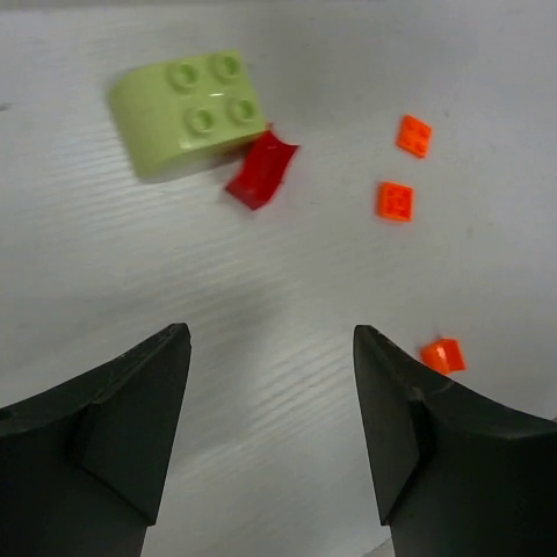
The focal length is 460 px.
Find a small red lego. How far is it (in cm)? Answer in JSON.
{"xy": [254, 186], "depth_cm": 17.1}
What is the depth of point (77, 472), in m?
0.07
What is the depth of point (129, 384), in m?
0.09
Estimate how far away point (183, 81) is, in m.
0.16
